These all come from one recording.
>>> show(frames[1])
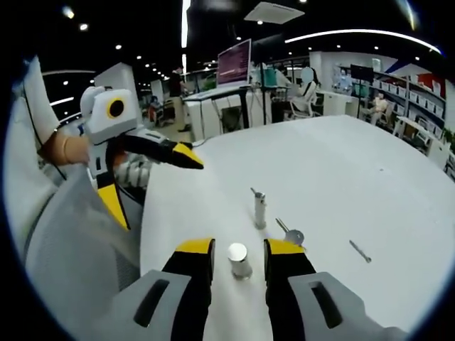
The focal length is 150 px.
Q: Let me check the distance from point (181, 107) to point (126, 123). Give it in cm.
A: ~367.2 cm.
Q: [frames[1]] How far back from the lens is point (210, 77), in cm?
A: ~446.5 cm.
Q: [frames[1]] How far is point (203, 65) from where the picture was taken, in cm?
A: ~425.7 cm.
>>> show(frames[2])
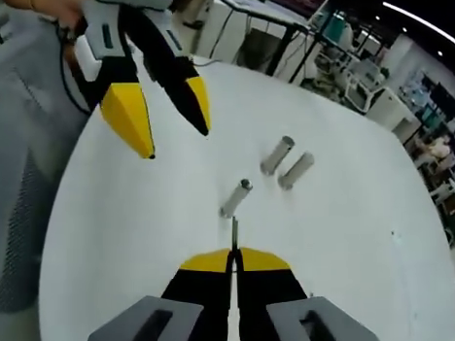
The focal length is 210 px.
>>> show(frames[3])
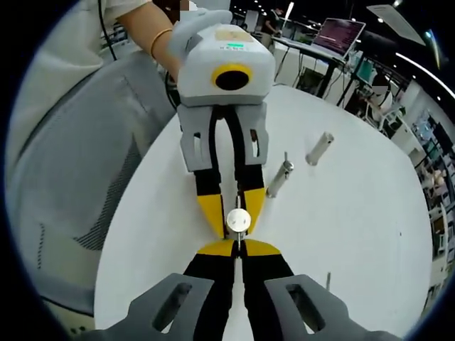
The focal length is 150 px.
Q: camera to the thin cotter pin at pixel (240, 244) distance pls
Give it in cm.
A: ~11.1 cm.
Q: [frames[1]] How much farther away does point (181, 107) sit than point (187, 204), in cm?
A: ~300.0 cm.
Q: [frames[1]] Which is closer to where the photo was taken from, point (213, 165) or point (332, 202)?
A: Point (332, 202).
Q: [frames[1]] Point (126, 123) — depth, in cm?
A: ~16.1 cm.
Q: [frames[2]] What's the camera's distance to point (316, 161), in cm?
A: ~37.3 cm.
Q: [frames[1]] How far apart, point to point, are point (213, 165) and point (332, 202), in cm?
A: ~28.9 cm.
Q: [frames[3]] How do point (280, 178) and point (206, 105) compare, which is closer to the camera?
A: Point (206, 105).
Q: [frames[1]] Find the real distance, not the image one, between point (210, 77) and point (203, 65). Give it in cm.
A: ~54.6 cm.
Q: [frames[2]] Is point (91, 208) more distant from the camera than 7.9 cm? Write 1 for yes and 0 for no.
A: 1
